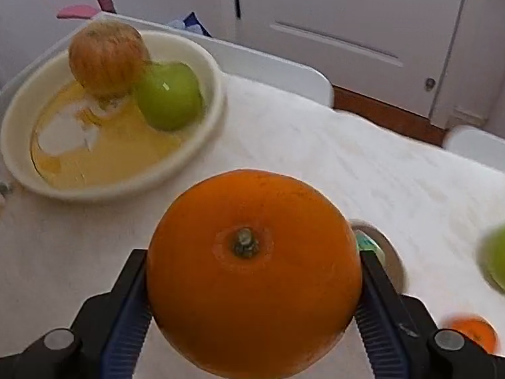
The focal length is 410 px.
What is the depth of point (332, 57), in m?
1.38
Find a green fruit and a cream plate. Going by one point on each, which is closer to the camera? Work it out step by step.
Green fruit: pixel (169, 100), depth ≈ 30.5 cm
Cream plate: pixel (50, 78), depth ≈ 36.5 cm
Depths: 30.5 < 36.5
Answer: green fruit
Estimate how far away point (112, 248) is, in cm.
27.1
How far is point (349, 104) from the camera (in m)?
1.40
